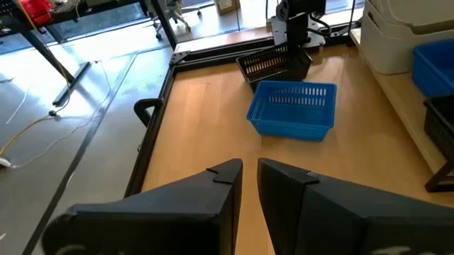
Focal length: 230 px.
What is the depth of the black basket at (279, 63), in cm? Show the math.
Actual size ≈ 17.3 cm
Edges: (244, 76), (309, 56)
Size in the image = √((309 - 244)² + (76 - 56)²) = 68 px
Depth = focal length · actual size / size in the image = 230 · 17.3 / 68 = 58.5 cm
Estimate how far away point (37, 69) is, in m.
3.551
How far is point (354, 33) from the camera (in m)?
0.590
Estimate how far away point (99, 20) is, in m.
3.518
